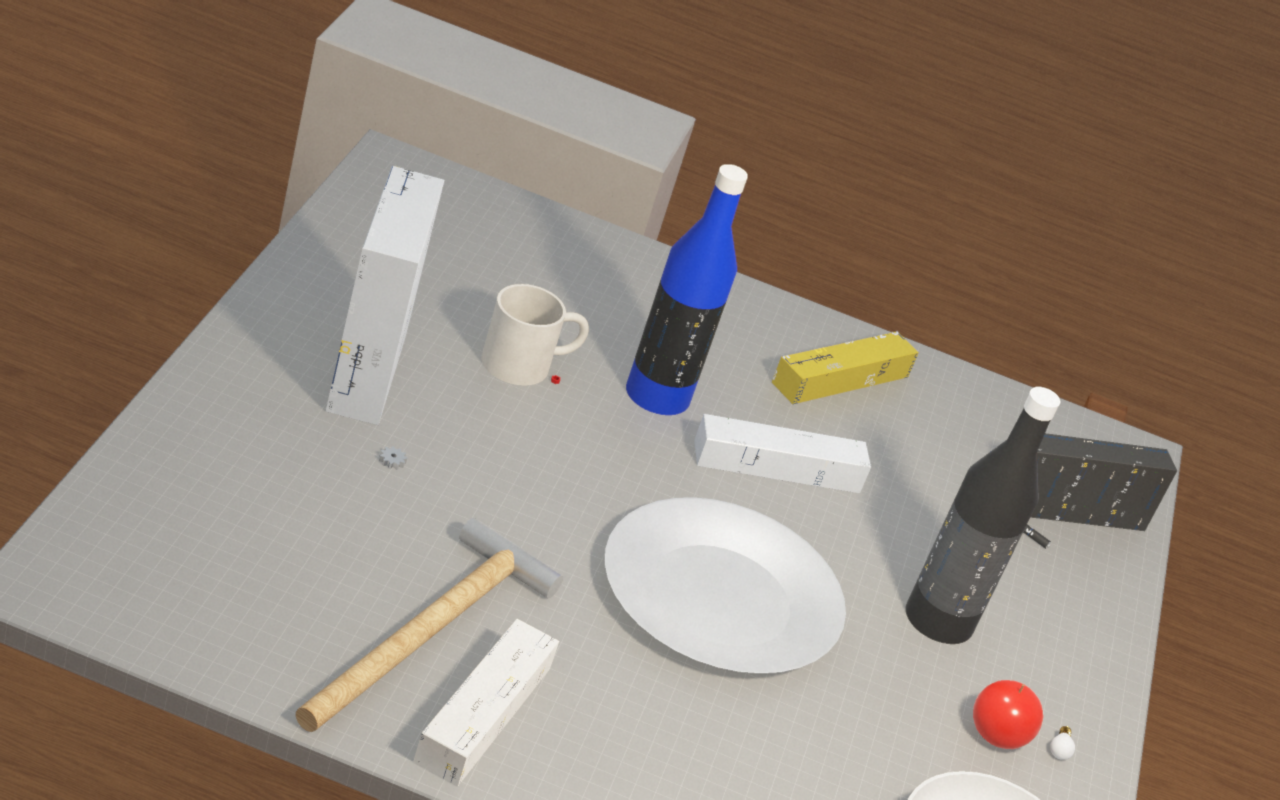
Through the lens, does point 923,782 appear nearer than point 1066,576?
Yes

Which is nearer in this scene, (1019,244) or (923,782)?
(923,782)

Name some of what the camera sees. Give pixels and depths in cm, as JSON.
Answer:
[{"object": "plate", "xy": [725, 585], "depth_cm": 222.8}]

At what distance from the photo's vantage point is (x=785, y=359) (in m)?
2.51

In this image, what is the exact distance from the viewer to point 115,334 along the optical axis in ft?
12.08

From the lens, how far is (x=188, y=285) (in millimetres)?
3842

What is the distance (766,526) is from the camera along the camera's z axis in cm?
229.7

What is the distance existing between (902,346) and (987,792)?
2.296ft

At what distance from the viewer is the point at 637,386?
242.8 centimetres

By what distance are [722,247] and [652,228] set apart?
1313mm

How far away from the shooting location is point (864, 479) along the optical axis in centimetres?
240.4

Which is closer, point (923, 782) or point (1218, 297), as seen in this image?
point (923, 782)

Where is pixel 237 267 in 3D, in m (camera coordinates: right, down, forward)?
(-0.724, -0.238, 3.921)

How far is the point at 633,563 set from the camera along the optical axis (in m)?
2.21

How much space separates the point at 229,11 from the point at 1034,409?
293.7cm

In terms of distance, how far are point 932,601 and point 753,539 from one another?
19.8 cm

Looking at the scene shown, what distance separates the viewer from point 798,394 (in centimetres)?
250.8

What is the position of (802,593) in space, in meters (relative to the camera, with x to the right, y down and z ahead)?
(0.167, 0.199, 2.243)
